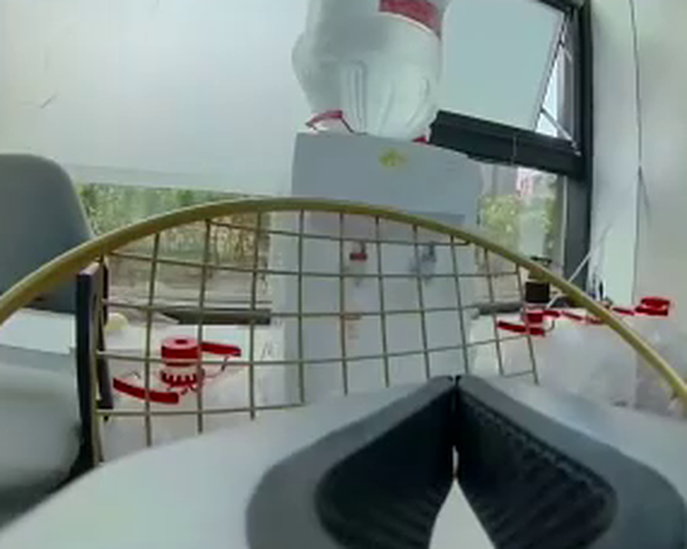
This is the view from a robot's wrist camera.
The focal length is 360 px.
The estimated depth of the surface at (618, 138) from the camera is 42.5 inches.
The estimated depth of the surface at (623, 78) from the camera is 39.6 inches.
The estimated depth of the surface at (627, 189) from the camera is 41.9 inches.
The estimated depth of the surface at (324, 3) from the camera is 20.1 inches.
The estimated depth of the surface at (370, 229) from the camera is 19.2 inches.
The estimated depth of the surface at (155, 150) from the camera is 40.8 inches.
